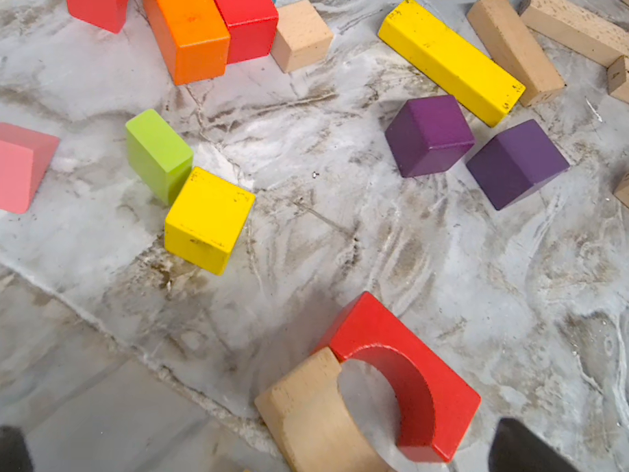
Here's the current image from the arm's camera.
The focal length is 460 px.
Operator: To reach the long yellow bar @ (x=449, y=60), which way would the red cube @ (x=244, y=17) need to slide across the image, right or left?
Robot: right
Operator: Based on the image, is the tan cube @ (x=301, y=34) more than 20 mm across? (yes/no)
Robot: Yes
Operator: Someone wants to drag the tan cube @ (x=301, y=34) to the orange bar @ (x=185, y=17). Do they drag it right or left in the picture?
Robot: left
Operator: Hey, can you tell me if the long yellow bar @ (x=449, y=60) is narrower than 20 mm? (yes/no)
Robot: No
